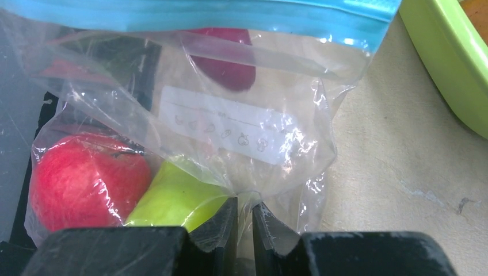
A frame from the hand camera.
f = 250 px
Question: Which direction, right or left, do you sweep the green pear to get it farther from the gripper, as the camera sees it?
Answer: left

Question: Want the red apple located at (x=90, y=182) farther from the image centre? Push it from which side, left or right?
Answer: right

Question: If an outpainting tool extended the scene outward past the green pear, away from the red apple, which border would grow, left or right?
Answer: right

